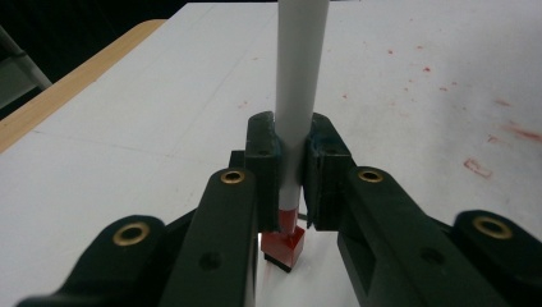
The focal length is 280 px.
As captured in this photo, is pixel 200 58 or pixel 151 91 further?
pixel 200 58

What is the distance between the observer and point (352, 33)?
0.284m

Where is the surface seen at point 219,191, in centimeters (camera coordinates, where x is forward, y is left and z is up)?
(6.8, 1.3, -0.9)

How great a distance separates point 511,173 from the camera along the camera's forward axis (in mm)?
151

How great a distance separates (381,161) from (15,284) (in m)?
0.217

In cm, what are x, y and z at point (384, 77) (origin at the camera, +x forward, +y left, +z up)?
(22.6, -9.2, 6.3)

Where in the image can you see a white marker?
(299, 95)

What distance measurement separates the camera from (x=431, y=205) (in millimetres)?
145

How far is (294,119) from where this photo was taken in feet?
0.270

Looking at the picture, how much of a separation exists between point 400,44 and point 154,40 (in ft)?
0.943

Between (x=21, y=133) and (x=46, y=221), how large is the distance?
14.7 cm

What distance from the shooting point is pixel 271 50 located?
286 mm

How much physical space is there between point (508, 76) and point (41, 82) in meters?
1.685

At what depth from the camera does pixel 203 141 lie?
0.206 meters

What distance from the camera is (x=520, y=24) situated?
0.250m

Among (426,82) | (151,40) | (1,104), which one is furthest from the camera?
(1,104)

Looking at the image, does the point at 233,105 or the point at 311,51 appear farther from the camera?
the point at 233,105

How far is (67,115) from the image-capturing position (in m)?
0.257
